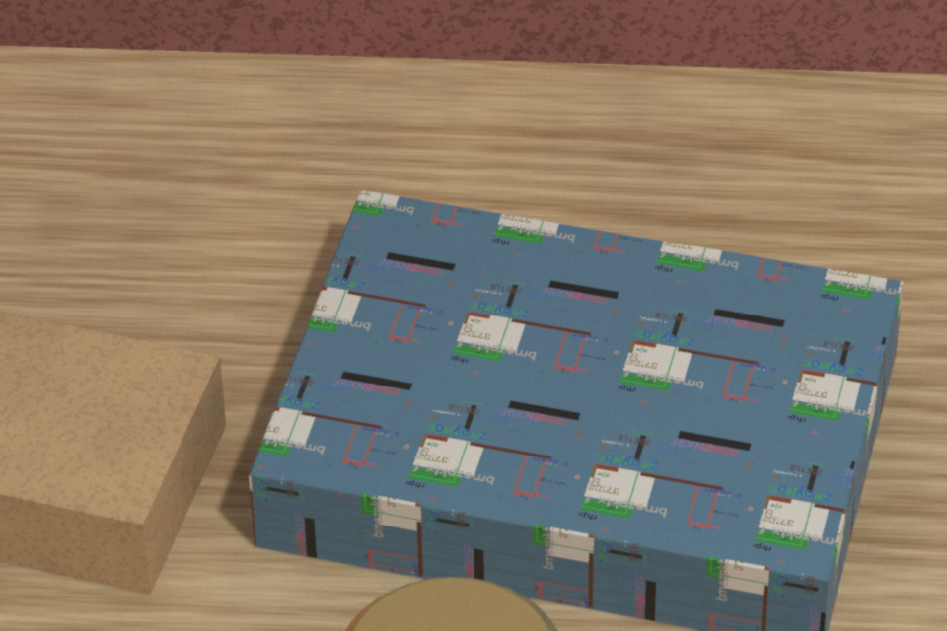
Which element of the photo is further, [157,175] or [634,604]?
[157,175]

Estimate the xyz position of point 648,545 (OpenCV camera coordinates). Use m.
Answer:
(0.061, 0.080, 1.376)

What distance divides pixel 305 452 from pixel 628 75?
0.271 metres

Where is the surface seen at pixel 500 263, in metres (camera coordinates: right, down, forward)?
(0.010, -0.019, 1.472)

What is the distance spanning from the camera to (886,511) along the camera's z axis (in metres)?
1.439

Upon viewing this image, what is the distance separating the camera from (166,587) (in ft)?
4.654

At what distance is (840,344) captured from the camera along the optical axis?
144.1 cm

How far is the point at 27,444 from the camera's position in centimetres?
141.4

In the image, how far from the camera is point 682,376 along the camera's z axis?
143.1cm

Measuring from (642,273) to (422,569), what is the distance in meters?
0.143

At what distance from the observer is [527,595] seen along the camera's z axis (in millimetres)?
1411

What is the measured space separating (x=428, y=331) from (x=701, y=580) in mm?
145

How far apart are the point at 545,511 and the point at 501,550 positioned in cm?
2.3

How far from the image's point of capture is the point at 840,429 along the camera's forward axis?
4.633 ft

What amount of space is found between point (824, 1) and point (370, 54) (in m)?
0.203

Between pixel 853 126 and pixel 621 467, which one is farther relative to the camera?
pixel 853 126

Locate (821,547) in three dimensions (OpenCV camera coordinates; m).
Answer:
(0.120, 0.080, 1.374)

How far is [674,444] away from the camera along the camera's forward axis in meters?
1.408

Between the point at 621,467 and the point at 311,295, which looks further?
the point at 311,295

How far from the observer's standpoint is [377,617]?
4.138 ft

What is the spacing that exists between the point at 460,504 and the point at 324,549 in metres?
0.061
